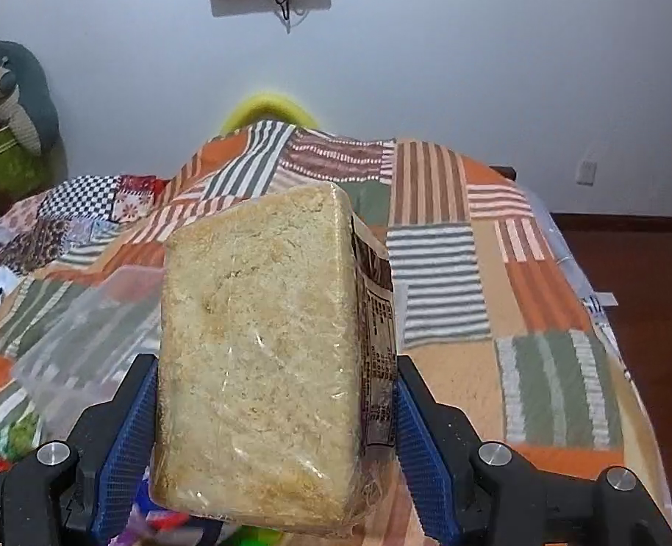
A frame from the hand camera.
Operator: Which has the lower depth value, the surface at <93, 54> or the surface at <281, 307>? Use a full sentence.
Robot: Looking at the surface at <93, 54> and the surface at <281, 307>, the camera sits closer to the surface at <281, 307>.
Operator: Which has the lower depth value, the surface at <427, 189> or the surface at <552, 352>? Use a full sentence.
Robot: Looking at the surface at <427, 189> and the surface at <552, 352>, the camera sits closer to the surface at <552, 352>.
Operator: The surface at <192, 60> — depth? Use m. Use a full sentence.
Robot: Looking through the camera, the surface at <192, 60> is about 1.42 m away.
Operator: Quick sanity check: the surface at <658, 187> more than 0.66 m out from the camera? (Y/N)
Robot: Y
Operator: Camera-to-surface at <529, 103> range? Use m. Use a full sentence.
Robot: The estimated depth of the surface at <529, 103> from the camera is 1.47 m.
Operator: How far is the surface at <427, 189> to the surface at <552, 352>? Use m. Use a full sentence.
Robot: Measured in 3D, the distance from the surface at <427, 189> to the surface at <552, 352> is 0.41 m.
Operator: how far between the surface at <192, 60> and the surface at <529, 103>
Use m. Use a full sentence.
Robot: The real-world distance between the surface at <192, 60> and the surface at <529, 103> is approximately 1.22 m.
